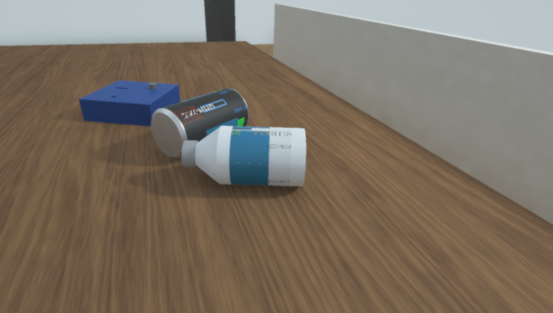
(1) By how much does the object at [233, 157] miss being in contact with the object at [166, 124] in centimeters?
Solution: around 1.5 centimetres
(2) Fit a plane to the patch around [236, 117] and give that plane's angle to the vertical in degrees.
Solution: around 9 deg
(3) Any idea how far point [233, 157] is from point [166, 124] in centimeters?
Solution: around 11.3 centimetres
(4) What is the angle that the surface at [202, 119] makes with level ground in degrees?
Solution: around 58 deg
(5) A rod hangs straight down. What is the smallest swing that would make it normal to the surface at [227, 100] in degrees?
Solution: around 36 deg
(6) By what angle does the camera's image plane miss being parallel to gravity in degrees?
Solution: around 28 deg
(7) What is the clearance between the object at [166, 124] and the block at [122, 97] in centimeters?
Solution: around 7.1 centimetres
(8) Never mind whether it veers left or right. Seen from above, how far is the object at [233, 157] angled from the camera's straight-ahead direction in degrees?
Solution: around 89 deg
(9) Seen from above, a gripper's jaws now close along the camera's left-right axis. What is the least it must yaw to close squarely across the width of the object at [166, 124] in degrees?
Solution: around 34 deg
